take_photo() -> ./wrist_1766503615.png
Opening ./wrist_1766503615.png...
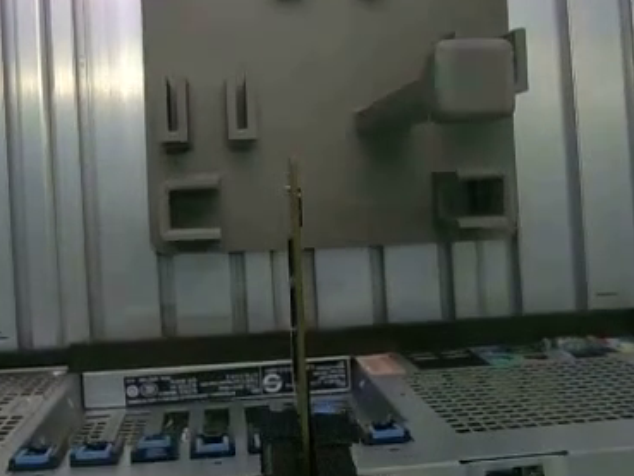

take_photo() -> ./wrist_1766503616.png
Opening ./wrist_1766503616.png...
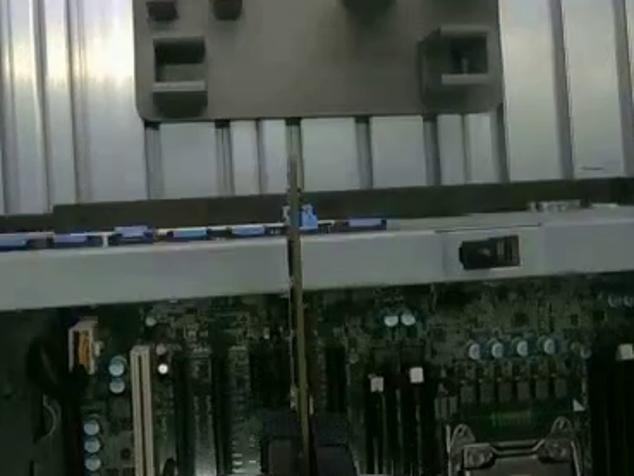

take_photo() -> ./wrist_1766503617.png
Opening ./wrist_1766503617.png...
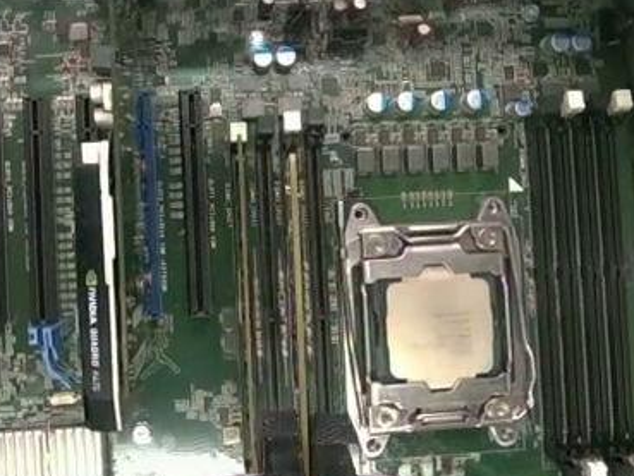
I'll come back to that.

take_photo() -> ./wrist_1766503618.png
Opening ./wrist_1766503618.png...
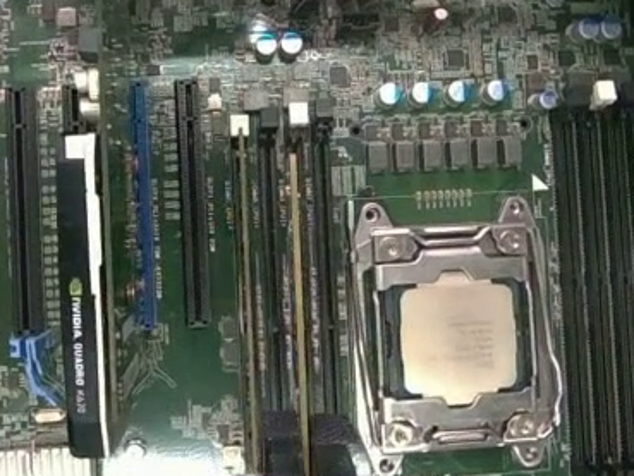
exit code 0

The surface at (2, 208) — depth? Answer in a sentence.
It's about 243 mm away.
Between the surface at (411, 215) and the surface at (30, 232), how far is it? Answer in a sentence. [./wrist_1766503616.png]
My estimate is 205 mm.
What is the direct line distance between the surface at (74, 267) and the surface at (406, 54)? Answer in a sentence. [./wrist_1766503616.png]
My estimate is 245 mm.
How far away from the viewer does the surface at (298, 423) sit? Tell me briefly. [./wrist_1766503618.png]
Estimated at 158 mm.
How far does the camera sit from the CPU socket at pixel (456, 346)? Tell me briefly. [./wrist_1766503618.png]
About 261 mm.
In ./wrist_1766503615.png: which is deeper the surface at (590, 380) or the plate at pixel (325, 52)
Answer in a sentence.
It's the plate at pixel (325, 52).
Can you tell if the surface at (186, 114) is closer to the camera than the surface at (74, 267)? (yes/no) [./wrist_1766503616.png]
No.
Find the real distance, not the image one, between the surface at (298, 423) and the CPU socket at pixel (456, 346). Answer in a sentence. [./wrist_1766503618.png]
The distance is about 117 mm.
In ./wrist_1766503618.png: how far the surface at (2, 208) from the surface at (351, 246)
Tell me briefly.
~130 mm
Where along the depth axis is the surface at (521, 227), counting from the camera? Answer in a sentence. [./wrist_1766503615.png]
That's 404 mm.
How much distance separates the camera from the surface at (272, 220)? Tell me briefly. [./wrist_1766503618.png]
Estimated at 255 mm.
